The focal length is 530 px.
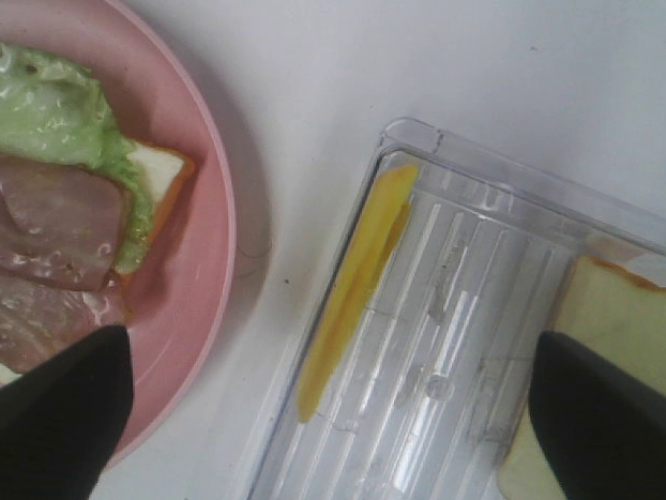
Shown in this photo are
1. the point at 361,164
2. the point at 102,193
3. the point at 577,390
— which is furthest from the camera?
the point at 361,164

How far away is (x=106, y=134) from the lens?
0.650 feet

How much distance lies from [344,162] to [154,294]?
3.86 inches

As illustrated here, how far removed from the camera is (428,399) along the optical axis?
0.796 feet

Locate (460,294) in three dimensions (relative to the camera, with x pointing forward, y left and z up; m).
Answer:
(0.241, -0.057, -0.020)

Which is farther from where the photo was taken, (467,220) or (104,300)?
(467,220)

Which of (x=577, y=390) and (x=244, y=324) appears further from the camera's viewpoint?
(x=244, y=324)

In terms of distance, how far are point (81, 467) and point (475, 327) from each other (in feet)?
0.589

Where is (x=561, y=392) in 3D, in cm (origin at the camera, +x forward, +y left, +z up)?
(11.2, -4.7, -2.9)

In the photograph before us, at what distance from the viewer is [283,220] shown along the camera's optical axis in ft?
0.764

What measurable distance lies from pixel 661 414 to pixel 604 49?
8.05 inches

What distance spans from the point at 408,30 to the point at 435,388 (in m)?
0.159

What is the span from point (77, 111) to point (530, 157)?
0.187 m

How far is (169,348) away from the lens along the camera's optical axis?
0.221m

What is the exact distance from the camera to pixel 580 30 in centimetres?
23.7

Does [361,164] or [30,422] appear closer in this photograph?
[30,422]

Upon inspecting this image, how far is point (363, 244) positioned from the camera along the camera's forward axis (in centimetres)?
16.8

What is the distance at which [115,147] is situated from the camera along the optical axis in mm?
199

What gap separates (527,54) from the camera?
0.236 m

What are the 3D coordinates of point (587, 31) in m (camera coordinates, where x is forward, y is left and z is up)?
(0.237, -0.114, 0.098)

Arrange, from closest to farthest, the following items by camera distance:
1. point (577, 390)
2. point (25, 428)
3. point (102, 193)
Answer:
1. point (25, 428)
2. point (577, 390)
3. point (102, 193)

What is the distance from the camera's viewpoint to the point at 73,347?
106 millimetres
